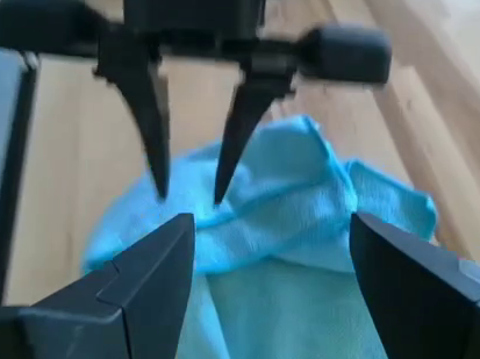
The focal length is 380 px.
- fingertip offset to the blue cloth @ <278, 318>: 1.5 cm right; 12.7 cm down; 10.0 cm forward
